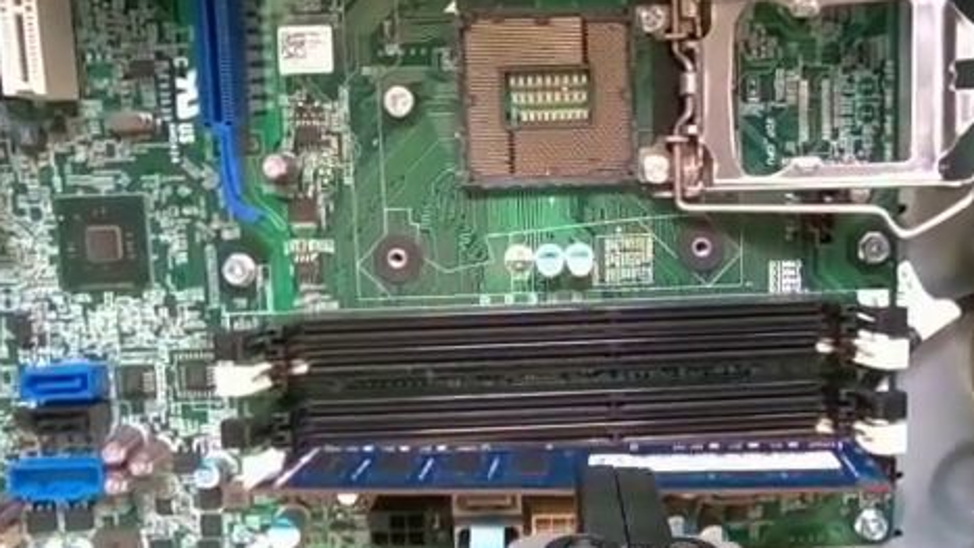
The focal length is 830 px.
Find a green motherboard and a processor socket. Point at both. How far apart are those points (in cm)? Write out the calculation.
Green motherboard: at (409, 176), depth ≈ 20.0 cm
Processor socket: at (545, 96), depth ≈ 19.8 cm
Offset across the image ≈ 3.8 cm
Depth offset = 20.0 - 19.8 = 0.2 cm
Total distance = √(offset across the image² + depth offset²) = √(3.8² + 0.2²) = 3.8 cm
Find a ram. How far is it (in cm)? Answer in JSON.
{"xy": [430, 465], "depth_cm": 19.1}
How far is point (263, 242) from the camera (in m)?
0.201
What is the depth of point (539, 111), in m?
0.198
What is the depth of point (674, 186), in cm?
20.1
